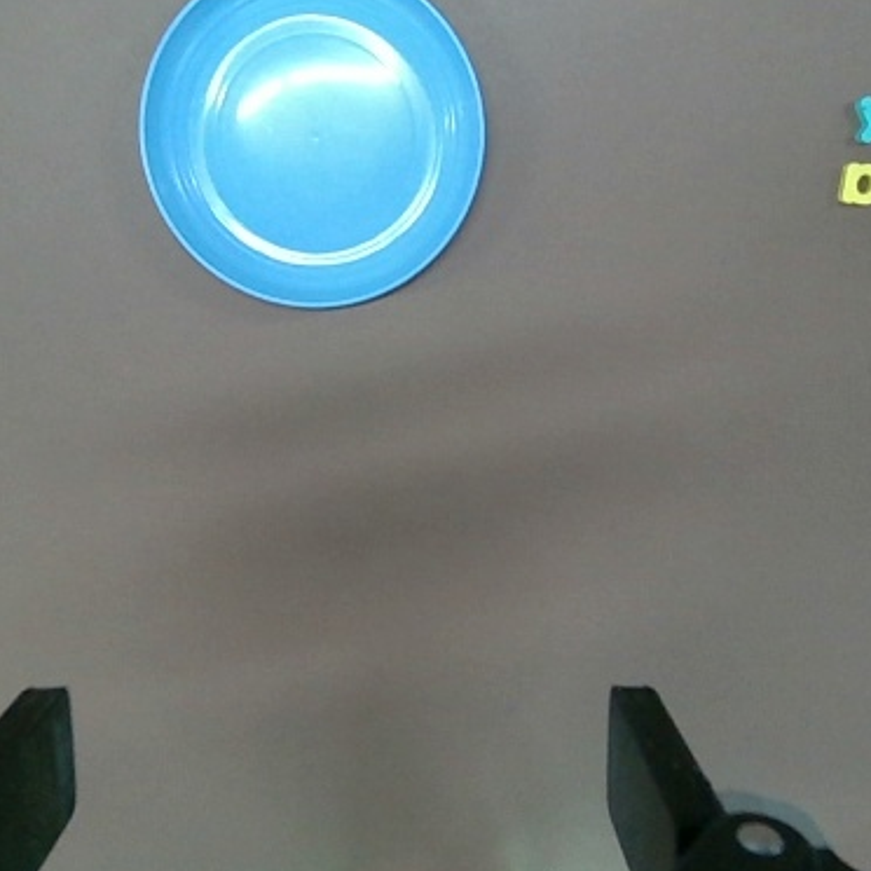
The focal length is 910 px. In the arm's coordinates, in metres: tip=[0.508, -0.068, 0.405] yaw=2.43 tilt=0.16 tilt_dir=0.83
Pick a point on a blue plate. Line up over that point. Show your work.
Blue plate: pixel (312, 129)
Going straight down, the gripper lands at: (386, 302)
Offset right in the picture ≈ -0.042 m
Offset up in the picture ≈ 0.105 m
Picture right, in the arm's axes = (cos(yaw), sin(yaw)) = (cos(2.43), sin(2.43)) = (-0.757, 0.653)
Picture up, in the arm's axes = (-sin(yaw), cos(yaw)) = (-0.653, -0.757)
Move = offset right * picture right + offset up * picture up = -0.042 * (-0.757, 0.653) + 0.105 * (-0.653, -0.757) = (-0.037, -0.107) m
Target = tip + move = (0.508, -0.068) + (-0.037, -0.107) = (0.471, -0.175) m
Length of the move = sqrt((-0.037)^2 + (-0.107)^2) = 0.113 m
Lined up before the move (within 0.02 m)? 0.113 >= 0.02, so no
